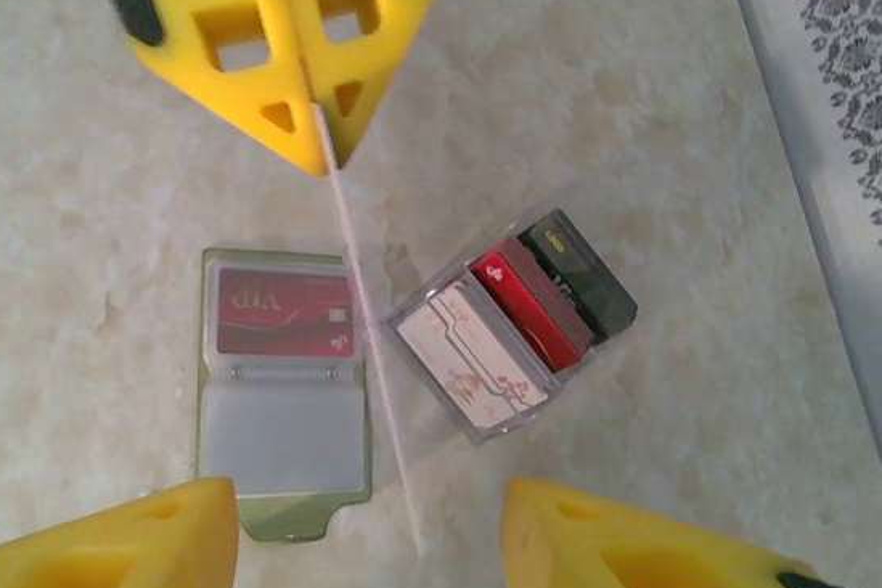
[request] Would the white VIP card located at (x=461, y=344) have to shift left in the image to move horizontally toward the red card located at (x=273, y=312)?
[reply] yes
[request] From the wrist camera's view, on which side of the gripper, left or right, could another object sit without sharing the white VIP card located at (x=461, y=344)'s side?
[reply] left
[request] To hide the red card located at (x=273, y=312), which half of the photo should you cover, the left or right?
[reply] left
